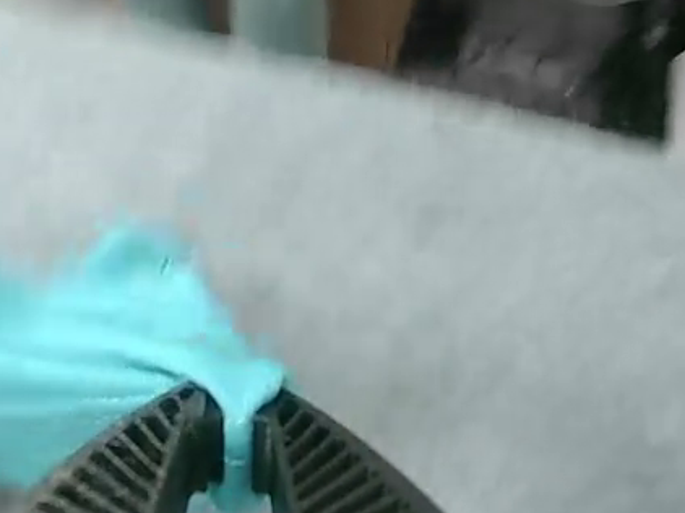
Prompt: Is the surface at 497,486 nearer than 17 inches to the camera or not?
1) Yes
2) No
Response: 1)

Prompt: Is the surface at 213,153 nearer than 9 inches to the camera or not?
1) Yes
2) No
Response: 2)

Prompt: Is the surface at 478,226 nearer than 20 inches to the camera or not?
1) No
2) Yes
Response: 2)

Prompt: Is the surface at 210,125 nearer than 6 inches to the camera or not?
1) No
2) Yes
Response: 1)

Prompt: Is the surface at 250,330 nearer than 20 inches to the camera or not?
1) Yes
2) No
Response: 1)

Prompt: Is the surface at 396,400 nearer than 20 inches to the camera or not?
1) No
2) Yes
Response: 2)

